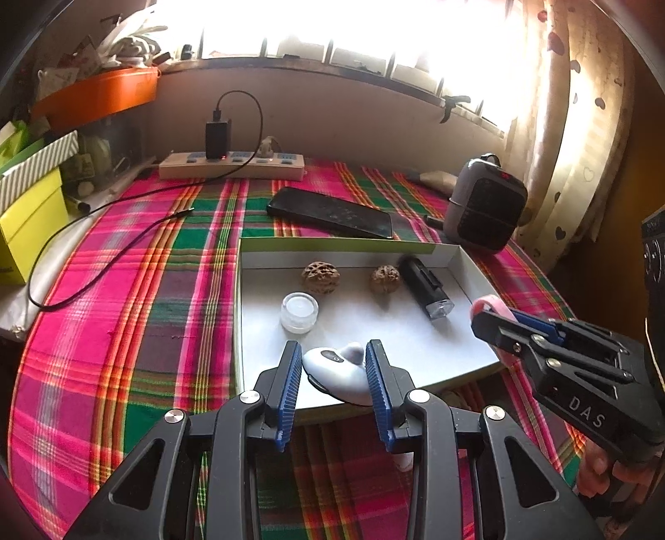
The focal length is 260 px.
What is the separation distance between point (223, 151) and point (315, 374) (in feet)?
1.302

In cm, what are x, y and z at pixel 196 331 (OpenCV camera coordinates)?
(-10.2, 3.7, 17.2)

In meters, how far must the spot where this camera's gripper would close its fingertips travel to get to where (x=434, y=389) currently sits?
0.074

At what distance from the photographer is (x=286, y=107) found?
43.6 centimetres

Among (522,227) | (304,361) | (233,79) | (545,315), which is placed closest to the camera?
(304,361)

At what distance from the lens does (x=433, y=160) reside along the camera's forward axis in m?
0.564

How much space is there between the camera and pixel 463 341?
0.214 meters

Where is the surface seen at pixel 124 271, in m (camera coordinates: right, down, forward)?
(-0.206, -0.012, 0.192)

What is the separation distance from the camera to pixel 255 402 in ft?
0.243

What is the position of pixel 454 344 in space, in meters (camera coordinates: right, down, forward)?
(0.110, 0.057, 0.209)

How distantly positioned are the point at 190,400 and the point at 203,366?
2.7 cm

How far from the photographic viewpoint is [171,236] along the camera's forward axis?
0.239m

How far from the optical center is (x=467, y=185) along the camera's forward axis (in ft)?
0.967

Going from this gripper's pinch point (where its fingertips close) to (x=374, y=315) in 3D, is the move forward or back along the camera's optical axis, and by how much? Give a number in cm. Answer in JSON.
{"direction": "forward", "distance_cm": 8.7}

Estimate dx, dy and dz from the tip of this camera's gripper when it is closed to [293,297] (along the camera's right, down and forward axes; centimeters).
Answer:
(-2.9, -2.4, 6.0)

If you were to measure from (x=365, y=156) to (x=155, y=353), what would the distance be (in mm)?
554

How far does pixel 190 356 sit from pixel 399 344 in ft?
0.528

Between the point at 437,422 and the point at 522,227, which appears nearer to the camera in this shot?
the point at 437,422

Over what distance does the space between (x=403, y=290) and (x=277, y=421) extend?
0.200 m

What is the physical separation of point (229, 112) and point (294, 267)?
422 millimetres

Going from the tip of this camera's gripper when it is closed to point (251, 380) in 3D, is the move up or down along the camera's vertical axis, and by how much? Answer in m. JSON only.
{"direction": "down", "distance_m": 0.029}

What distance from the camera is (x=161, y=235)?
0.237 m

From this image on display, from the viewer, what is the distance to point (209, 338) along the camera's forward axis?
17.0cm

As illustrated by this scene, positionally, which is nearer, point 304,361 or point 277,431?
point 277,431

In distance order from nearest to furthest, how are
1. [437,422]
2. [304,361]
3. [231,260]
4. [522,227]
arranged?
[437,422], [304,361], [231,260], [522,227]

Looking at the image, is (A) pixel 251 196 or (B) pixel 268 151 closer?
(A) pixel 251 196

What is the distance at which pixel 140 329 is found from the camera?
158 millimetres
